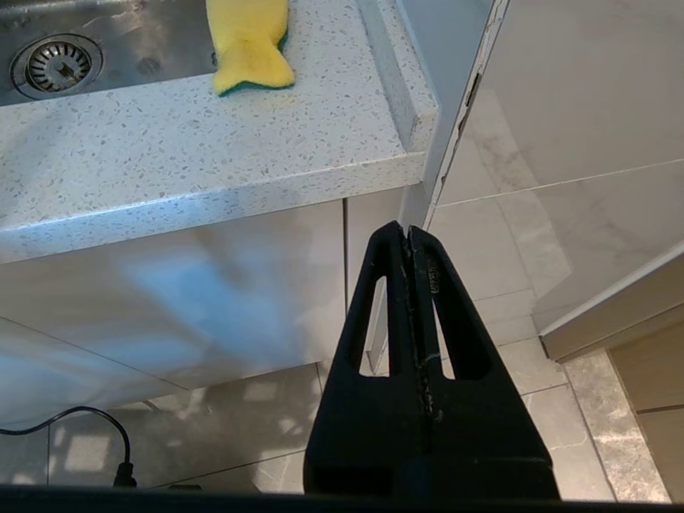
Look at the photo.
Prompt: What's the distance between the yellow sponge at pixel (x=249, y=43) and the point at (x=635, y=41)? I need it in mm. No need to be exact.
Response: 240 millimeters

Prompt: What's the distance between the point at (x=58, y=400) and the point at (x=246, y=391)? I need it in mm. No need to be exact.
Response: 353 millimeters

Prompt: What's the distance between the point at (x=466, y=50) and the point at (x=393, y=105)? I need it in mm. No need to be exact.
Response: 89 millimeters

Prompt: What's the distance between the point at (x=243, y=84) and the point at (x=102, y=144)? I need it in mm. No need to be exact.
Response: 100 millimeters

Prompt: What's the depth of the yellow sponge at pixel (x=249, y=43) in this frame? I need it in mm. No need to be exact.
Response: 324 millimeters

Prompt: How far into the scene is the point at (x=243, y=84), counting from the camera? I need it in mm. No need to be exact.
Response: 320 millimeters

Prompt: Does the point at (x=102, y=144) lie beyond 200 millimeters of the camera?
Response: yes

